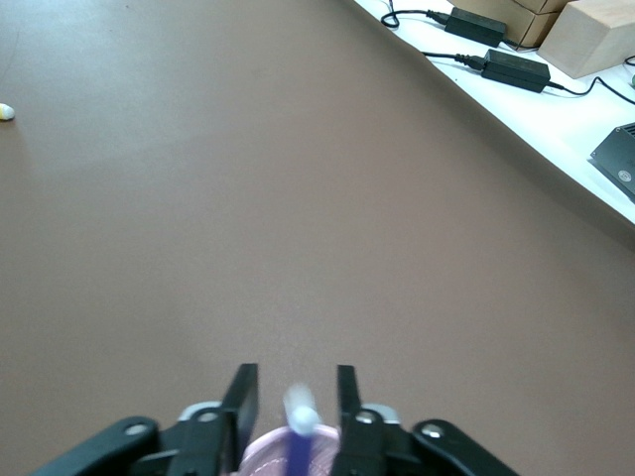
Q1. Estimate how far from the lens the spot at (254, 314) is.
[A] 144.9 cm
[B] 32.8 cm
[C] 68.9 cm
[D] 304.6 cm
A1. B

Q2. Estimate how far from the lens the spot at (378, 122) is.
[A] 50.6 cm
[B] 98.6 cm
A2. A

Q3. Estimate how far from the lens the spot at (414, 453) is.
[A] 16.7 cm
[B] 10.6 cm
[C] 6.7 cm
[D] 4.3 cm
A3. B

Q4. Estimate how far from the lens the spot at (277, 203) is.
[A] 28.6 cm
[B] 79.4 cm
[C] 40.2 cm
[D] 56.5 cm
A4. C

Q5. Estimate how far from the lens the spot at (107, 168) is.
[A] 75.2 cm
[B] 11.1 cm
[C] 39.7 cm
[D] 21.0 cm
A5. C

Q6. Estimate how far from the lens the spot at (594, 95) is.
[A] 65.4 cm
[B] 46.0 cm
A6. A

